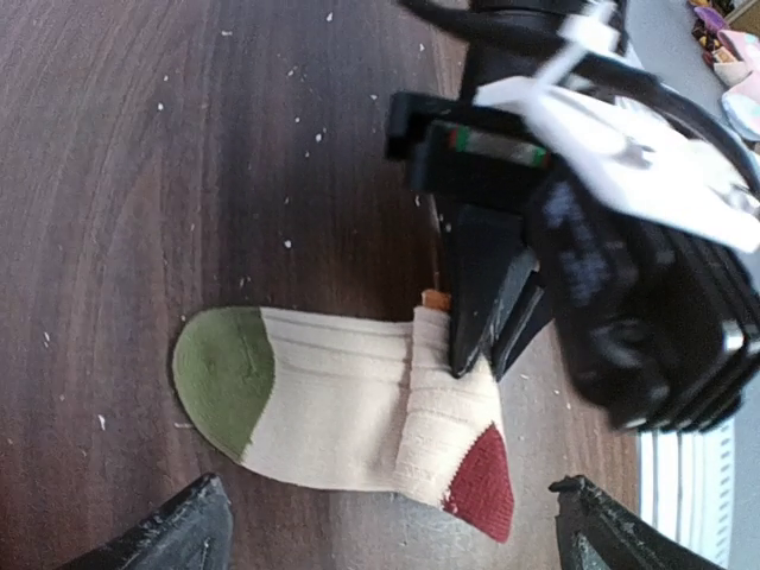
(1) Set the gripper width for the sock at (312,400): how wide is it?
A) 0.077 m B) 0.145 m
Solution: A) 0.077 m
